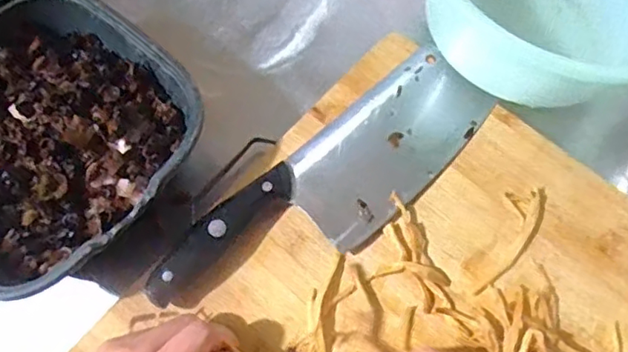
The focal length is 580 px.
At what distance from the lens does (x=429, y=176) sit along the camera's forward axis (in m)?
0.435

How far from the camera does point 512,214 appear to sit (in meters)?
0.424

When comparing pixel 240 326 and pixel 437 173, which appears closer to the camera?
pixel 240 326

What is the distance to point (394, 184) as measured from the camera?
0.426 metres

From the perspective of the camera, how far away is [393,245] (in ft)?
1.355

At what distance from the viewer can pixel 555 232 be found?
0.422 meters

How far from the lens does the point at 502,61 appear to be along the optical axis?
437mm

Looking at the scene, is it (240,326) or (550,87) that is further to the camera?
(550,87)

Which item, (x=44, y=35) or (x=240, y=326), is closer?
(x=240, y=326)

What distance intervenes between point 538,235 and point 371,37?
21.9 cm

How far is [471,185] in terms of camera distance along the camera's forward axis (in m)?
0.435

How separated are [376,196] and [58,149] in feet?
0.747

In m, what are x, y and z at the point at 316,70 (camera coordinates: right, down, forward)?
(0.002, -0.092, 0.502)

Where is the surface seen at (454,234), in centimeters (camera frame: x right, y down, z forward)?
(10.2, 4.2, 42.3)

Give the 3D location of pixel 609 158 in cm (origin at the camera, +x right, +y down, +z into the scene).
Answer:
(26.4, -1.6, 52.5)

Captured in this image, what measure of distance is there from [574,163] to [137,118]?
32.5 centimetres

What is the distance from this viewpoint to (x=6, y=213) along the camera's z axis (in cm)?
41.0

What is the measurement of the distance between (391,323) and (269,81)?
8.78 inches

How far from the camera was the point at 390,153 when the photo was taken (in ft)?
1.431

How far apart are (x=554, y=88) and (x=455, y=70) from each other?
0.075 metres

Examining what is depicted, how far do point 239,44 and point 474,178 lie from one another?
0.228 meters
